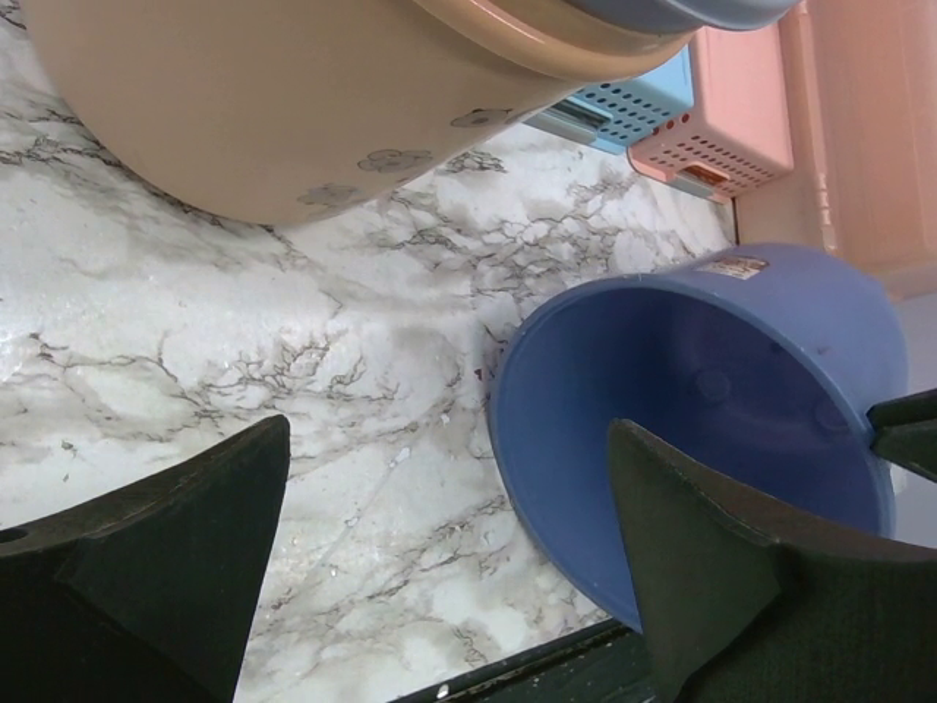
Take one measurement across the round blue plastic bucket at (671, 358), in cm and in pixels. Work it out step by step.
Real span ≈ 27.1 cm
Edge pixels: (509, 494), (903, 348)
Span in the image = √((903 − 509)² + (494 − 348)²) = 420 px
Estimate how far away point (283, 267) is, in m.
0.344
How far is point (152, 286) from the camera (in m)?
0.299
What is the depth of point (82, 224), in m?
0.281
